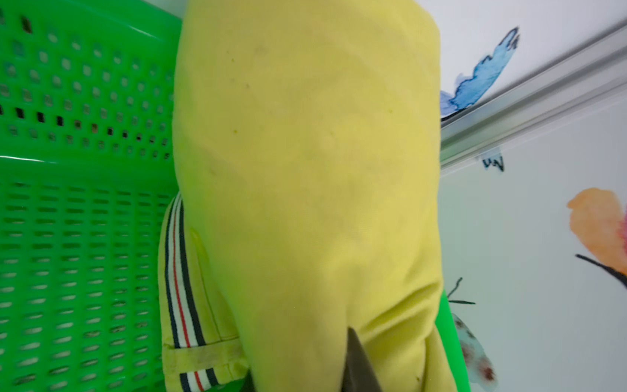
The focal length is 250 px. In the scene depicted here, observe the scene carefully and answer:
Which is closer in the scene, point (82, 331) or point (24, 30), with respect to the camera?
point (24, 30)

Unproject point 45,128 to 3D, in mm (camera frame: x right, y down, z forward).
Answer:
(-147, -35, 130)

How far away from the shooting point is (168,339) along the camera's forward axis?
134 mm

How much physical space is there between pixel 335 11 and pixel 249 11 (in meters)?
0.04

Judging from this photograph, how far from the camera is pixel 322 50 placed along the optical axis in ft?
0.31

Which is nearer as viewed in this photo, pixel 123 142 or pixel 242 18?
pixel 242 18

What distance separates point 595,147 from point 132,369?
14.91 inches

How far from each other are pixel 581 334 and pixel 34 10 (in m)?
0.41

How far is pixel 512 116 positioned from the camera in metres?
0.26

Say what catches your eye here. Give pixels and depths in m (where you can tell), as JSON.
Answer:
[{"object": "long pants", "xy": [306, 156]}, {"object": "bright green basket", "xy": [40, 252], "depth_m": 0.127}]

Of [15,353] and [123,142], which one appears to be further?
[123,142]

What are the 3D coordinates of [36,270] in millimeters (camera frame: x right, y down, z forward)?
(-147, 37, 123)

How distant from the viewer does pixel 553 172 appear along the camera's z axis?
245 millimetres

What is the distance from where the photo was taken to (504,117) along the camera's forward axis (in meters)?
0.26

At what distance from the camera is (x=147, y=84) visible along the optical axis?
0.14 metres

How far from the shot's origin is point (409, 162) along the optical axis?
0.11 m

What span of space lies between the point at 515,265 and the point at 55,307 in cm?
36.1

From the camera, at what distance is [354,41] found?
106mm
